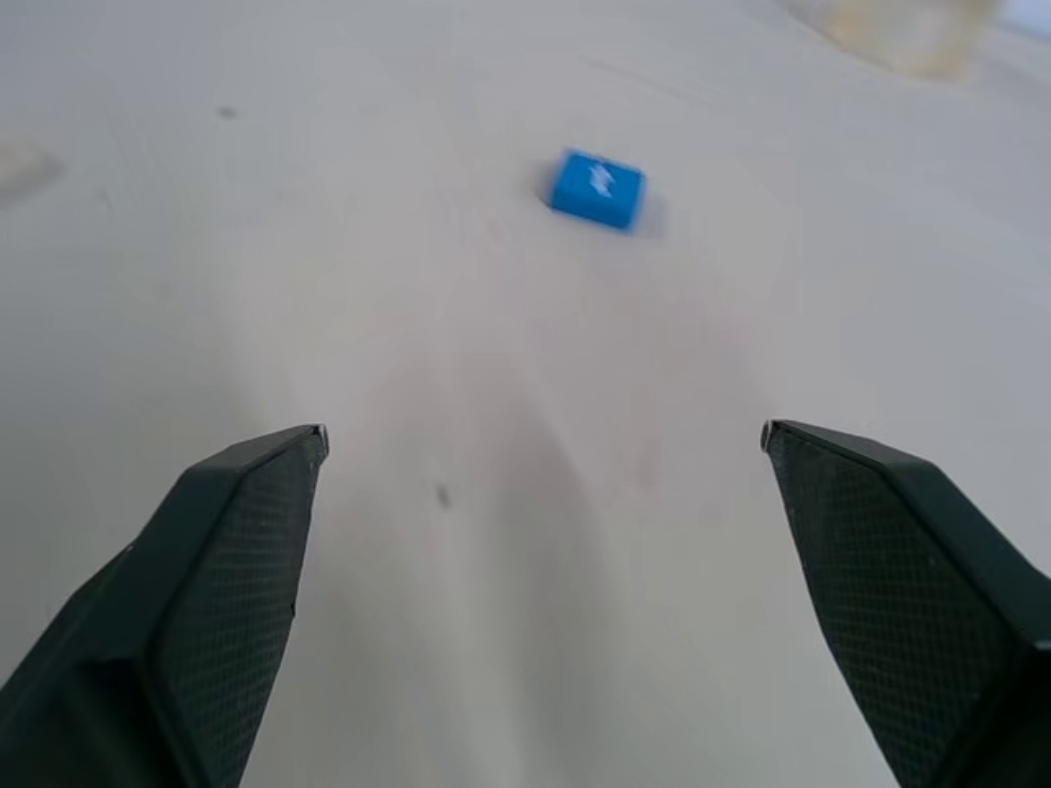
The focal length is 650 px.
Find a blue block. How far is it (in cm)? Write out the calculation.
Pixel: (596, 189)
Edges: (558, 178), (640, 202)
Apparent size = √((640 − 558)² + (202 − 178)²) = 85 px
Real size ≈ 3.0 cm
Depth = focal length × real size ÷ apparent size = 650 × 3.0 ÷ 85 = 22.9 cm
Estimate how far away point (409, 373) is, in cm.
17.0
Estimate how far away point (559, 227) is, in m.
0.227
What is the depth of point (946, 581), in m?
0.062
